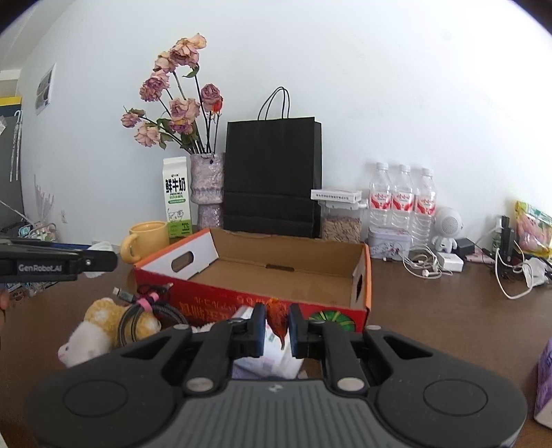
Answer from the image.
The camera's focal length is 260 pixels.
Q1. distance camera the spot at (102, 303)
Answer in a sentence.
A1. The spot at (102, 303) is at a depth of 0.259 metres.

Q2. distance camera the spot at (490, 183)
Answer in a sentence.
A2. The spot at (490, 183) is at a depth of 0.522 metres.

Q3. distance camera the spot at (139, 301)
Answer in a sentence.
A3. The spot at (139, 301) is at a depth of 0.264 metres.

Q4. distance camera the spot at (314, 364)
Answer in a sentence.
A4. The spot at (314, 364) is at a depth of 0.263 metres.

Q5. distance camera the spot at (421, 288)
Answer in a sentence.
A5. The spot at (421, 288) is at a depth of 0.426 metres.

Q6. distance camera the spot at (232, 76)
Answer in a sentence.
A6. The spot at (232, 76) is at a depth of 0.673 metres.

